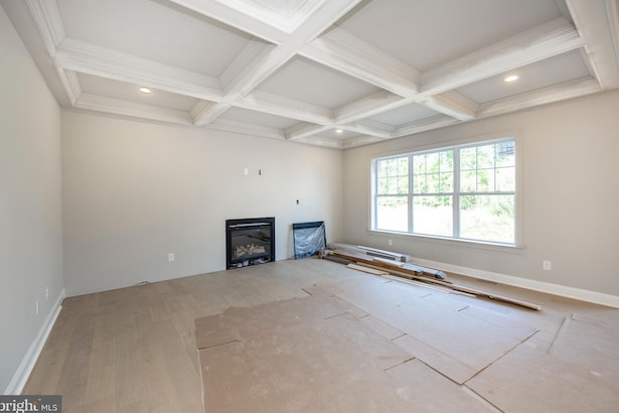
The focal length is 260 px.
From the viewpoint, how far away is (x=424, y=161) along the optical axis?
16.3ft

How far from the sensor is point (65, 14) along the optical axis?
197cm

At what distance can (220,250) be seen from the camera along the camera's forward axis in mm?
4709

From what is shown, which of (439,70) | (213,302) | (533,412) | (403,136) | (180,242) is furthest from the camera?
(403,136)

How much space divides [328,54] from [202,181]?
10.4 ft

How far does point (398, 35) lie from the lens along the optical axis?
2225 millimetres

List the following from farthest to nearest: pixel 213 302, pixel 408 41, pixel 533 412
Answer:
1. pixel 213 302
2. pixel 408 41
3. pixel 533 412

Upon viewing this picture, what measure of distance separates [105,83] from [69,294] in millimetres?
2721

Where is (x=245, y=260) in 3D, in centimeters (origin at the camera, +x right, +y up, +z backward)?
(-120, -100, -496)

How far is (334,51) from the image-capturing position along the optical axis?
87.2 inches

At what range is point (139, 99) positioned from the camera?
3614mm

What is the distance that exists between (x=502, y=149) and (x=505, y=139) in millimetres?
157

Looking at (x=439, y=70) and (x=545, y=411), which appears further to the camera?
(x=439, y=70)

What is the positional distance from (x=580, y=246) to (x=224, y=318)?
4336 millimetres

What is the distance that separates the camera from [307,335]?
243cm

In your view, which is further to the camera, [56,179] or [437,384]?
[56,179]

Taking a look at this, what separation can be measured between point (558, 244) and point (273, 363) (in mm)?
3830

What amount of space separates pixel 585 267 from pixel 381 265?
2.56 metres

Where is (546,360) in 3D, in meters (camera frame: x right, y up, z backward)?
(1.83, -1.18, -2.01)

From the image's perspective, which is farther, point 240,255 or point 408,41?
point 240,255

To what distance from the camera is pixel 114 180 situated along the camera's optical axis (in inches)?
149

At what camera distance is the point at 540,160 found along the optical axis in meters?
3.48

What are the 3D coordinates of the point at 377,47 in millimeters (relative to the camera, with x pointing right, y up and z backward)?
(640, 1479, -2419)
